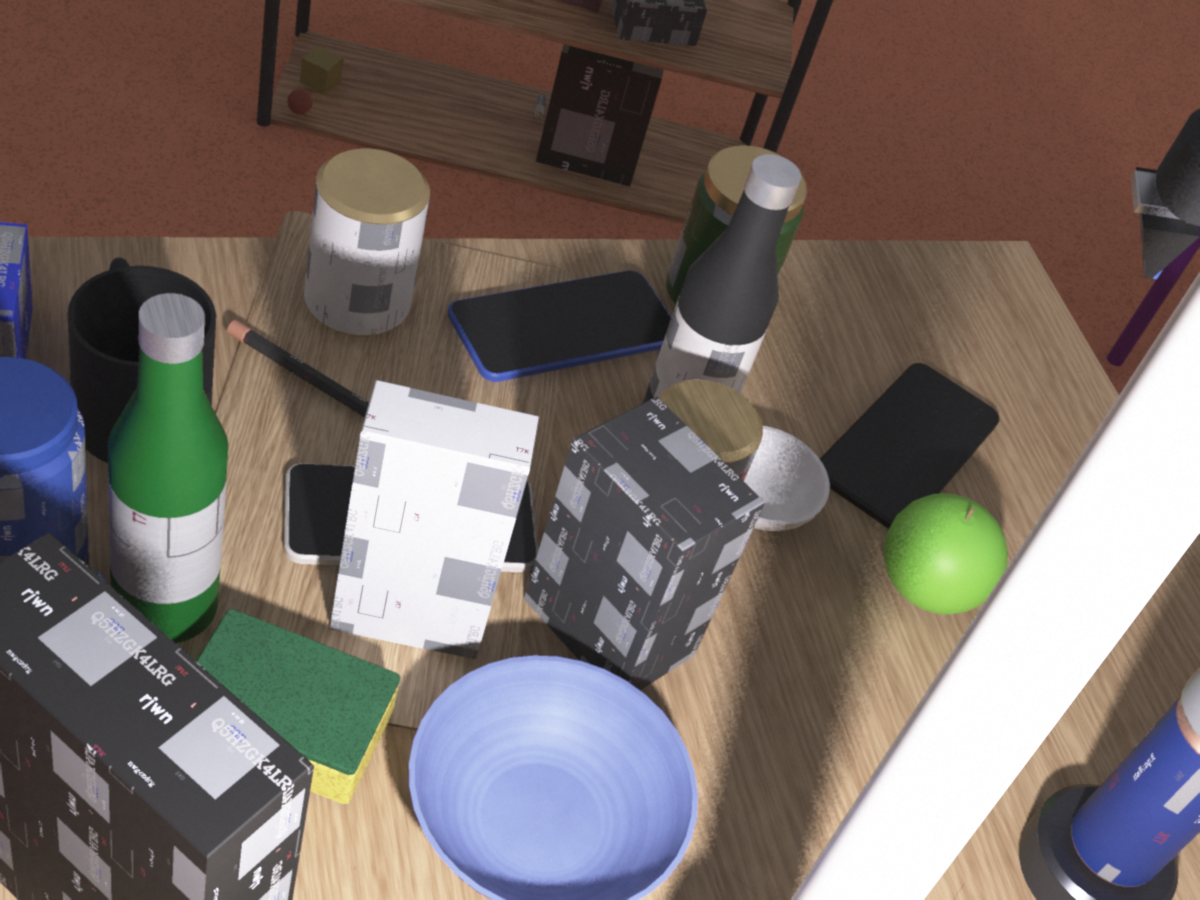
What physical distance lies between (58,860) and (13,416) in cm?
22.1

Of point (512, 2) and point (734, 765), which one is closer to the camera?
point (734, 765)

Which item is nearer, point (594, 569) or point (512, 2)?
point (594, 569)

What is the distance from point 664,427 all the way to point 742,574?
181mm

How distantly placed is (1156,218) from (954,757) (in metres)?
0.281

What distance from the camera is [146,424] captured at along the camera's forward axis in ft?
2.543

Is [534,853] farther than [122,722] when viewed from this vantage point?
Yes

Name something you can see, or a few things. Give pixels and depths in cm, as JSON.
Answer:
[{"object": "bottle", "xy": [168, 477], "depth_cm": 78.8}]

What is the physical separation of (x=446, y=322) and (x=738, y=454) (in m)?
0.284

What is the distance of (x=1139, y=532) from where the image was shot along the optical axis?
0.481 m

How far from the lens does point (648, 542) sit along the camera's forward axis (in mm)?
843

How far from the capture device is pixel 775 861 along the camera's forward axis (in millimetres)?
888

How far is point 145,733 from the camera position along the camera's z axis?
61.5 cm

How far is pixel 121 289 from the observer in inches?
37.91

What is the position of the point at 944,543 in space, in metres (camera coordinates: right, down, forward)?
(0.216, 0.059, 0.986)

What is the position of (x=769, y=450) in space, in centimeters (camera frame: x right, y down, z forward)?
(11.7, 0.0, 108.3)

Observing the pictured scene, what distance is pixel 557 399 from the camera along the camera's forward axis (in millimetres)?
1090

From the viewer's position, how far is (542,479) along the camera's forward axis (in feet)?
3.397
